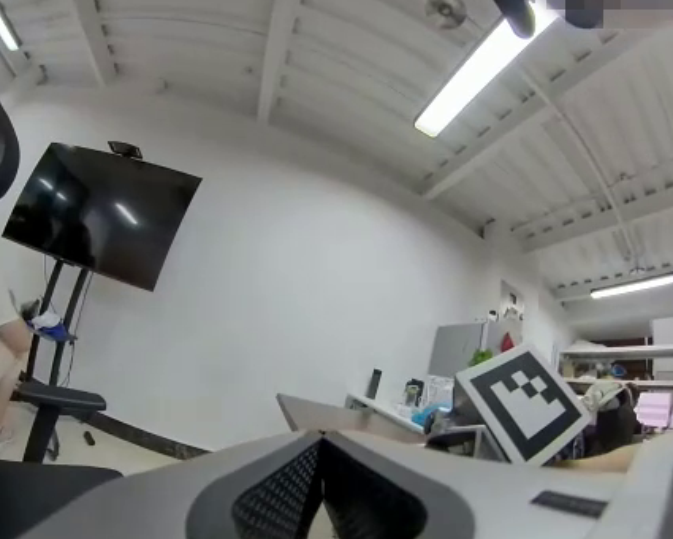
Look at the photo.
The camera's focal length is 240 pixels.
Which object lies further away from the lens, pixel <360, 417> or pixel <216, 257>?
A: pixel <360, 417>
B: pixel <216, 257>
B
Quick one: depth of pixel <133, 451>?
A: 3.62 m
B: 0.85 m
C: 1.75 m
B
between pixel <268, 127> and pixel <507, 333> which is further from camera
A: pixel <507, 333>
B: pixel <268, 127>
B
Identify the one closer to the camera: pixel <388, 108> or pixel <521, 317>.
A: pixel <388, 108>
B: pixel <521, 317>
A
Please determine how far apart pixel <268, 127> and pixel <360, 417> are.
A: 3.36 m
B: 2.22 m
B
